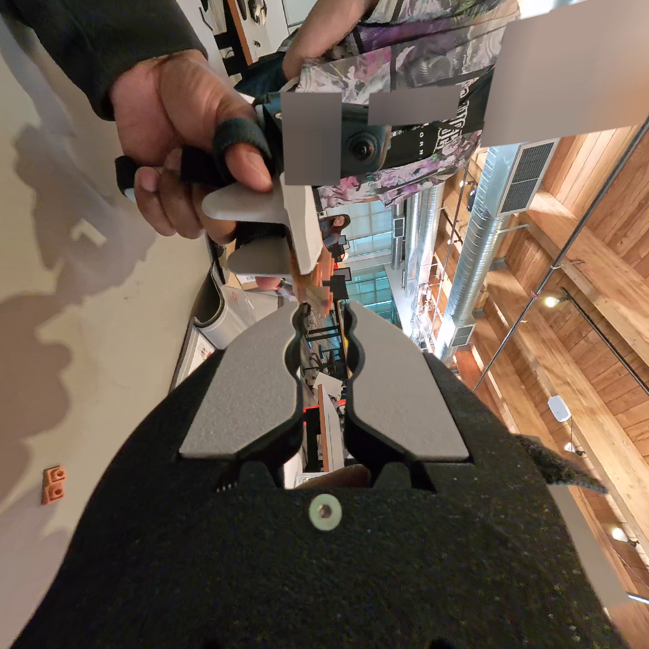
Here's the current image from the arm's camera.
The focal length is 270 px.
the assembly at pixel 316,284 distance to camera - 14 cm
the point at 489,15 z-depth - 69 cm
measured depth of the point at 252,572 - 4 cm
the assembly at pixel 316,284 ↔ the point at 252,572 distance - 12 cm
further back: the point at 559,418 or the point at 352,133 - the point at 559,418
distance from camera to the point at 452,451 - 6 cm
